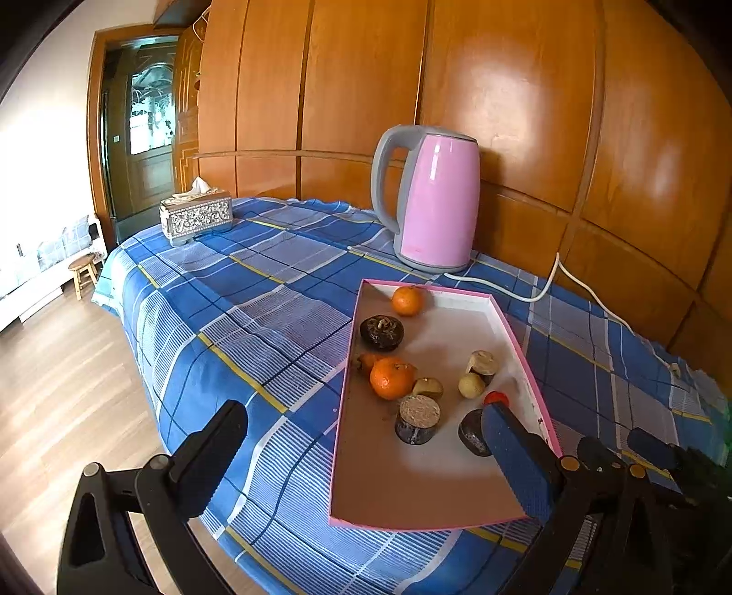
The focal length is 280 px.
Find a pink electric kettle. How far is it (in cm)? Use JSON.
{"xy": [433, 228], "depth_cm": 42.0}
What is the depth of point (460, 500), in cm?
17.2
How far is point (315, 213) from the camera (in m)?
0.681
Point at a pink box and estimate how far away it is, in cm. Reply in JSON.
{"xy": [390, 484], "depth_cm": 18.3}
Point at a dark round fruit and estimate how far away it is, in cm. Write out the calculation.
Pixel: (382, 331)
Endpoints: (360, 333), (403, 333)
Apparent size = 403 - 360 = 43 px
True size ~ 4.6 cm
Distance from the camera = focal length * true size / apparent size = 280 * 4.6 / 43 = 30.0 cm
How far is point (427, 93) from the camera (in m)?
0.459
